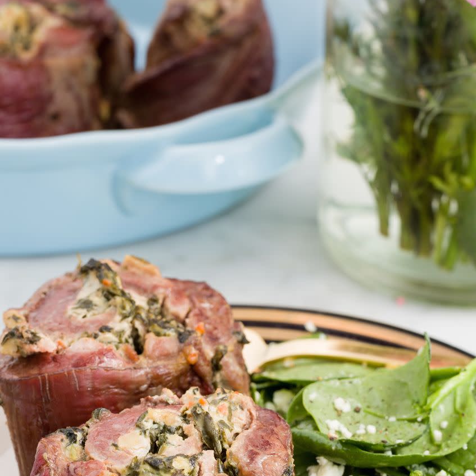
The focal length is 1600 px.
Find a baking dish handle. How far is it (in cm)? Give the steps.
Pixel: (214, 163)
Edge pixels: (116, 185), (302, 143)
Size in pixels = √((302 − 116)² + (185 − 143)²) = 191 px
Physical size ≈ 7.7 cm
Distance = focal length × physical size ÷ size in pixels = 1600 × 7.7 ÷ 191 = 64.5 cm
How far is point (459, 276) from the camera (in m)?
0.660
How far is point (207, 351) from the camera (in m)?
0.503
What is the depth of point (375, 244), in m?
0.676
